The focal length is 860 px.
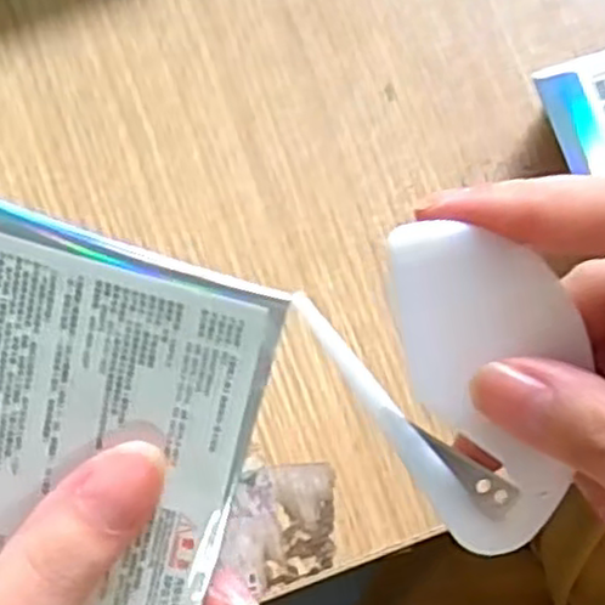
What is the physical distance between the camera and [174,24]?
32.2 centimetres

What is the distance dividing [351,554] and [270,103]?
0.154 meters

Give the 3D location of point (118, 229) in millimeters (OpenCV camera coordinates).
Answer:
(-59, -23, 300)

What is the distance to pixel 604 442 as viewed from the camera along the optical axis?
15.4 cm

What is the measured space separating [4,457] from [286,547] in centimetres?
11.1

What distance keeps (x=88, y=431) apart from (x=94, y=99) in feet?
0.573

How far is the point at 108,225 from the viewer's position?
302 mm

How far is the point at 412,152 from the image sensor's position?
29.6 centimetres

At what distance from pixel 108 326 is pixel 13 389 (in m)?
0.023

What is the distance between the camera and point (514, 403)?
0.163 meters

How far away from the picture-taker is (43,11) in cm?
33.0

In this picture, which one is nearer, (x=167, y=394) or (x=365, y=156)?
(x=167, y=394)

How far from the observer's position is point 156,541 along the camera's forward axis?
17.4 cm

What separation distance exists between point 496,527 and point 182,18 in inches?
8.69

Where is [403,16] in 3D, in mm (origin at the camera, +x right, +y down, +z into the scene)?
(37, -99, 312)

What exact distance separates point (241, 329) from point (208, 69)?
0.173 m

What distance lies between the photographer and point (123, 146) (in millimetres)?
311

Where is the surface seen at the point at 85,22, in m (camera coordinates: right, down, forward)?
(-0.073, -0.096, 0.327)

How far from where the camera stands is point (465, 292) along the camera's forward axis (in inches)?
6.51

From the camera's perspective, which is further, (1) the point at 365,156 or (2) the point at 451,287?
(1) the point at 365,156
